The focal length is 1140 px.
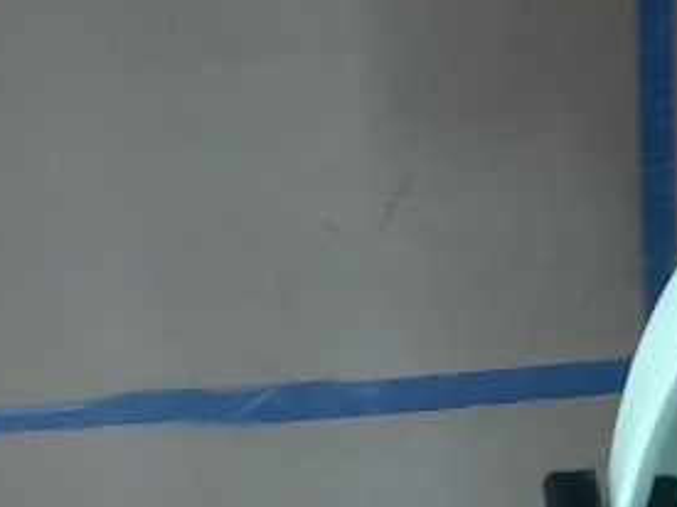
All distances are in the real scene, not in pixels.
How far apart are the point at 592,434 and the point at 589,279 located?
43 mm

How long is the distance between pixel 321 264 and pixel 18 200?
0.258ft

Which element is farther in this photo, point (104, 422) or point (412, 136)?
point (104, 422)

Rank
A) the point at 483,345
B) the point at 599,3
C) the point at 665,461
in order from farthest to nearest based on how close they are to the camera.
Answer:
the point at 483,345
the point at 599,3
the point at 665,461

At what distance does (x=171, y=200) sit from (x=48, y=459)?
7.8 centimetres

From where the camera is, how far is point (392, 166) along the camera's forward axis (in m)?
0.298

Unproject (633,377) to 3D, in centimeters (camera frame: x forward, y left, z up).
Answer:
(16.0, -4.2, -1.8)

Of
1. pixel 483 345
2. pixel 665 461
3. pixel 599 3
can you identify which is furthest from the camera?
pixel 483 345

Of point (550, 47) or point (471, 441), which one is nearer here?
point (550, 47)

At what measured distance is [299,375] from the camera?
12.34 inches

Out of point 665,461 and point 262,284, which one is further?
point 262,284

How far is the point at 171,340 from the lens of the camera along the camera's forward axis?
315 millimetres

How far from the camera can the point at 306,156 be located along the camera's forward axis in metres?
0.299

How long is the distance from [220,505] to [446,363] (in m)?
0.072

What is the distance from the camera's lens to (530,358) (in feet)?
1.005

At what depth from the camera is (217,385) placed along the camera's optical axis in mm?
316

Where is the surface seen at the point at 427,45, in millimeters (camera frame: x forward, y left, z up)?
(290, -22, 53)

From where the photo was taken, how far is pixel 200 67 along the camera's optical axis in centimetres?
29.7

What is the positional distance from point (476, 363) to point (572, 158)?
61 millimetres

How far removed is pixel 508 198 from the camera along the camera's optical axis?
297 millimetres

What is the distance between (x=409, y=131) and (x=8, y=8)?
0.104m

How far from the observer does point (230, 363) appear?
0.315 metres

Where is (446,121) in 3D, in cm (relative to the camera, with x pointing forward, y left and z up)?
(29.4, -2.8, 3.4)
